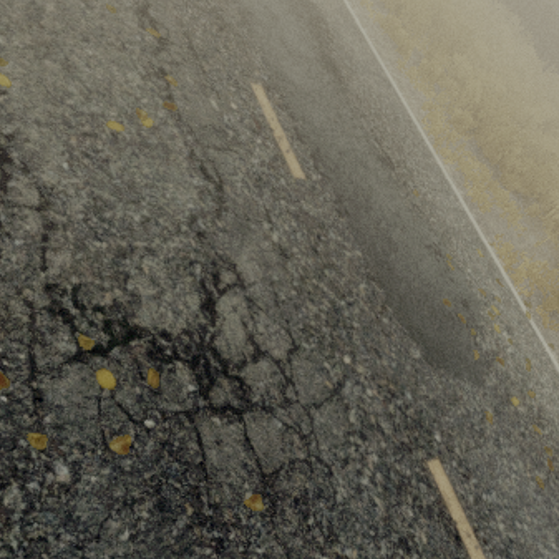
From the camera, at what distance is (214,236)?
16.7 ft

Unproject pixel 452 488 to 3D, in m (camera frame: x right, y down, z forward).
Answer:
(1.63, 1.97, 4.65)

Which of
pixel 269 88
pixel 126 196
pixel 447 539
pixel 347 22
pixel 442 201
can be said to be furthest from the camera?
pixel 347 22

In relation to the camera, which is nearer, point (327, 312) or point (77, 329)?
point (77, 329)

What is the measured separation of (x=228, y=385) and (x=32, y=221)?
6.27 feet

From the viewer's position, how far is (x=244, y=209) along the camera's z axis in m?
5.54

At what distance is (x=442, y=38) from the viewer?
42.5 ft

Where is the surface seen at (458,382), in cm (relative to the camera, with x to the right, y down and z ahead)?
(200, 115, 569)

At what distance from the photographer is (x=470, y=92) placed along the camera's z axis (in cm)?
1157

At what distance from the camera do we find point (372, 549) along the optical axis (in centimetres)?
384

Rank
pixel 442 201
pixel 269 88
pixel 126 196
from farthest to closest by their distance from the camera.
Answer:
pixel 442 201 > pixel 269 88 > pixel 126 196

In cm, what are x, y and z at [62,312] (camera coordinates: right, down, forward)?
(-153, 26, 391)

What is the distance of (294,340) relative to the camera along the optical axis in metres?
4.79

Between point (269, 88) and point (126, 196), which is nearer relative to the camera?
point (126, 196)

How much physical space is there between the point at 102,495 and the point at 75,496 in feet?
0.50

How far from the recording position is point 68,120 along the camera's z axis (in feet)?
16.7

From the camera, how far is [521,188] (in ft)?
35.6

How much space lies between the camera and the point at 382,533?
157 inches

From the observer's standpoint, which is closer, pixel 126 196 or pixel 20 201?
pixel 20 201

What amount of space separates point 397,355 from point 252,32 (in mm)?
4997

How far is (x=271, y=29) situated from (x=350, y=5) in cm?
398

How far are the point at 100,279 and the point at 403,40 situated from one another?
9.40m

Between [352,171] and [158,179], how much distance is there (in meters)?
2.89
